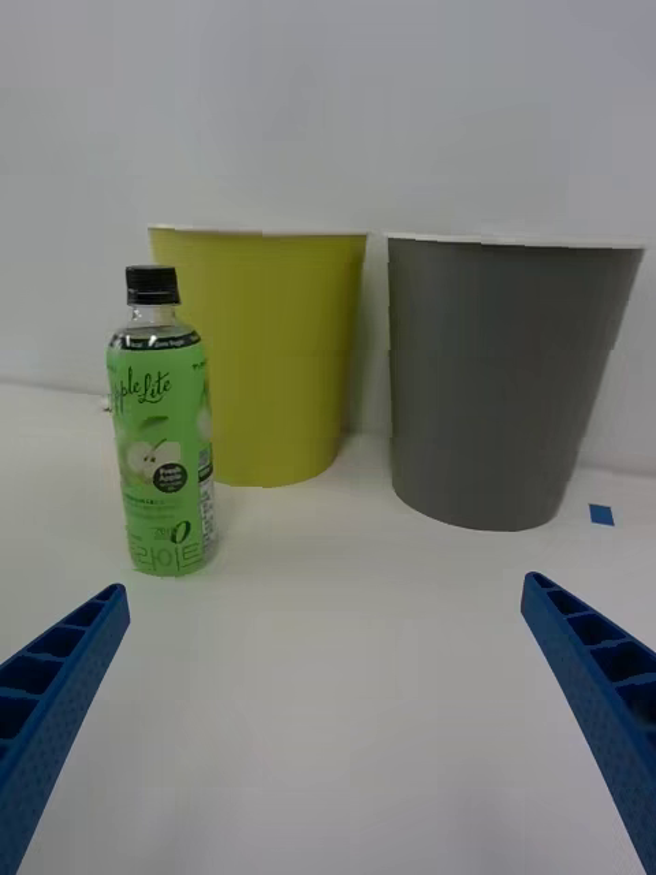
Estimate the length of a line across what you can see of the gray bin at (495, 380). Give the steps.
True span ≈ 16.3 cm
Opposite edges: (391, 381), (597, 390)
Span in pixels = sqrt((597 - 391)^2 + (390 - 381)^2) = 206 px
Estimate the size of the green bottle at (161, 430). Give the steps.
True span ≈ 20.4 cm
Opposite edges: (147, 265), (175, 574)
Span in pixels = sqrt((175 - 147)^2 + (574 - 265)^2) = 310 px
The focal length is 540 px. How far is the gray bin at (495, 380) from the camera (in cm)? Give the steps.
Distance = focal length * true span / span in pixels = 540 * 16.3 / 206 = 42.7 cm
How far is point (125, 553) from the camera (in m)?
0.40
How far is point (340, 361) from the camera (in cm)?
50.1
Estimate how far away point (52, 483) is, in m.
0.50
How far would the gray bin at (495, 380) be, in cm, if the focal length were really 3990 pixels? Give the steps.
Distance = focal length * true span / span in pixels = 3990 * 16.3 / 206 = 315.7 cm
